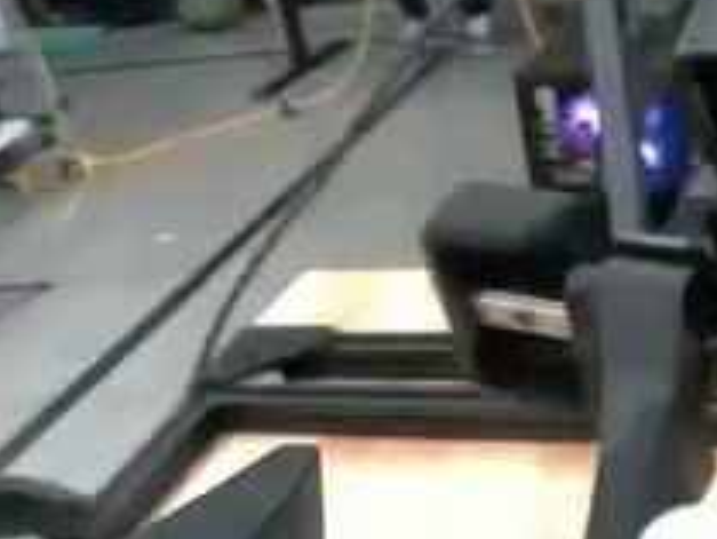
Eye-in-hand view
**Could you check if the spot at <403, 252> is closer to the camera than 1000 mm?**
no

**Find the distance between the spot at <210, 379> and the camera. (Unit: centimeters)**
About 61.8 cm.

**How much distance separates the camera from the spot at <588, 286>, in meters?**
Somewhere near 0.230 m.

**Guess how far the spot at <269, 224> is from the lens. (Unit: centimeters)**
Approximately 309.4 cm.

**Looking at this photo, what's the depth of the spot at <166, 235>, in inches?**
About 126.7 in.

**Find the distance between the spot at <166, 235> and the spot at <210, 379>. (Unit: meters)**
About 2.643 m, straight-line.

